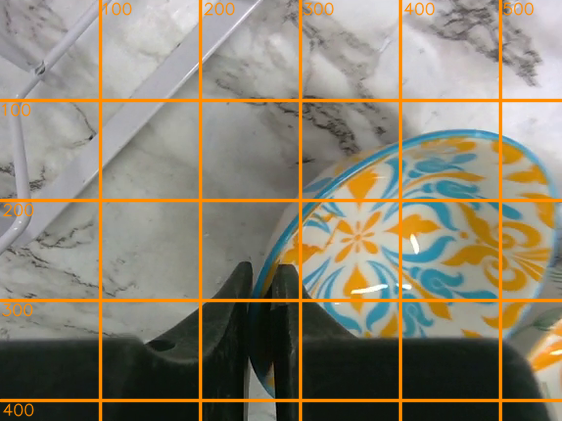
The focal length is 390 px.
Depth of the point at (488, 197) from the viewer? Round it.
Approx. 0.17 m
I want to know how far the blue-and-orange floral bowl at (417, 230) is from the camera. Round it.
Approx. 0.18 m
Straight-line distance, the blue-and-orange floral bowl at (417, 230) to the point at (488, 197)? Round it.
Approx. 0.03 m
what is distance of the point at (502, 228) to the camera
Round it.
Approx. 0.17 m
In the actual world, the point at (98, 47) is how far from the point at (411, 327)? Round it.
Approx. 0.17 m
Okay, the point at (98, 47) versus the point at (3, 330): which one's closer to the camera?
The point at (98, 47)
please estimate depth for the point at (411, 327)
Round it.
Approx. 0.17 m
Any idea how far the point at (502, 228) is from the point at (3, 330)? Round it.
Approx. 0.22 m
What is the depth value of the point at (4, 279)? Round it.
Approx. 0.16 m
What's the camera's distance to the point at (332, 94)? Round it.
Approx. 0.16 m
